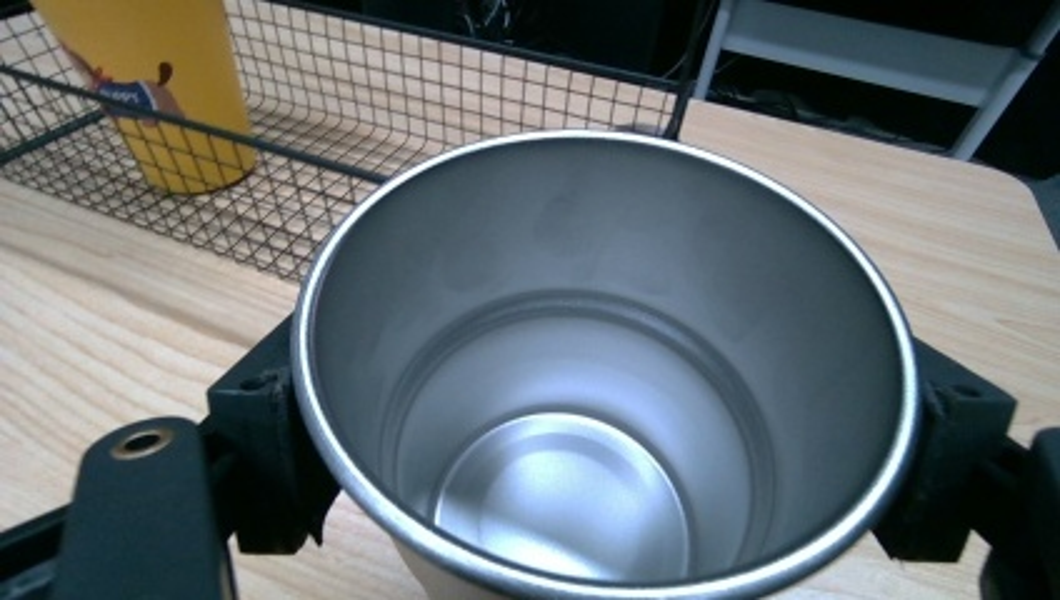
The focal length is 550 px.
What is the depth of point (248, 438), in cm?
6.6
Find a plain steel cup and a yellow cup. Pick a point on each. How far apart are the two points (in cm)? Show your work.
Plain steel cup: at (606, 373), depth ~ 12.5 cm
Yellow cup: at (148, 46), depth ~ 24.2 cm
Gap in the image plane ~ 23.0 cm
Depth gap = 24.2 - 12.5 = 11.7 cm
Straight-line distance = sqrt(gap in the image plane**2 + depth gap**2) = sqrt(23.0**2 + 11.7**2) = 25.8 cm
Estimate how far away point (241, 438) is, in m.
0.066
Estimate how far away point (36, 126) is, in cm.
34.6
